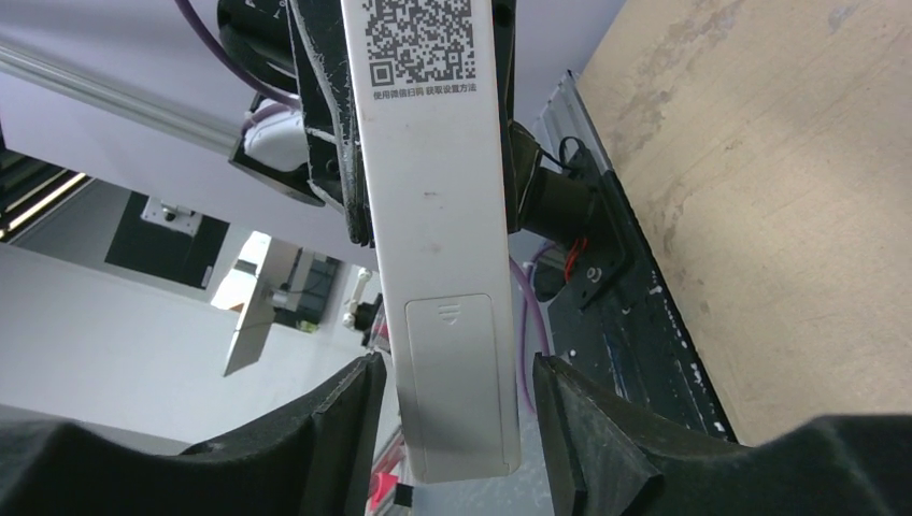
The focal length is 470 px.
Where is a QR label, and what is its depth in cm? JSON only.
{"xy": [419, 29], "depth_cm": 10.8}
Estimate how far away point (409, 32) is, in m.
0.108
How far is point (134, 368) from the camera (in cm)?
252.6
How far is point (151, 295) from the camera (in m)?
2.673
